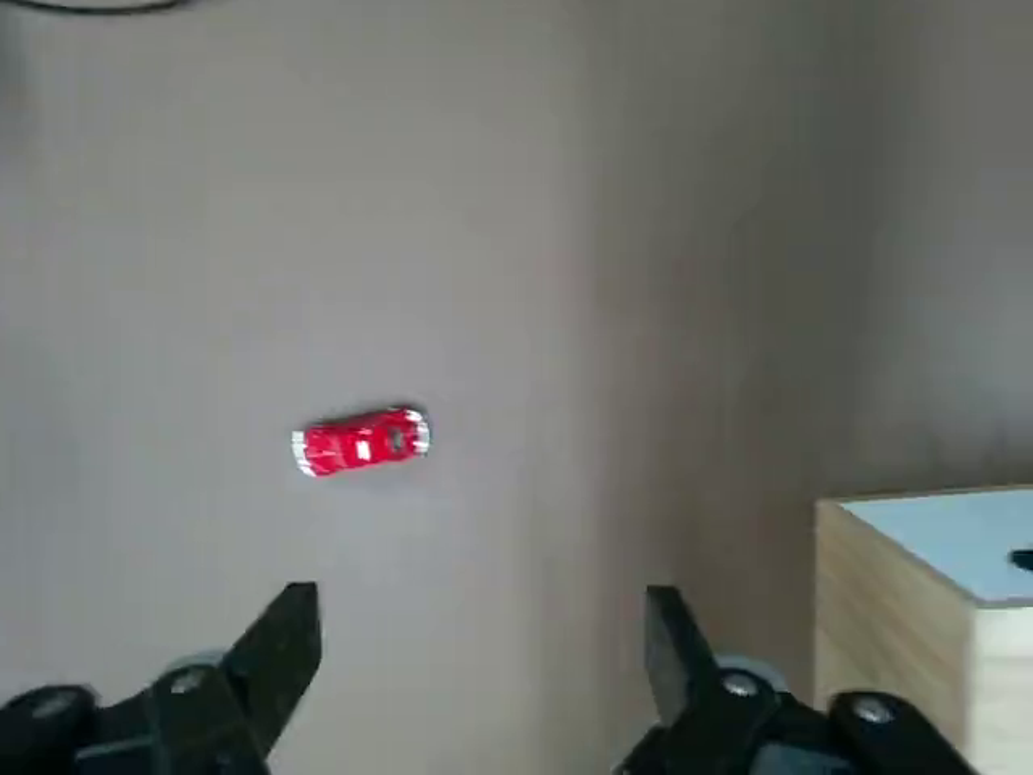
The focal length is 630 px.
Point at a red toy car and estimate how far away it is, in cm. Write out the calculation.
Pixel: (393, 435)
Opposite edges: (296, 457), (428, 427)
Size in pixels = √((428 − 296)² + (457 − 427)²) = 135 px
Physical size ≈ 12.2 cm
Distance from the camera = focal length × physical size / size in pixels = 630 × 12.2 / 135 = 56.9 cm
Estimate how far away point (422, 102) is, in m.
0.522
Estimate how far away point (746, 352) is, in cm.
55.7
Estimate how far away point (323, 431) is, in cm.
55.5
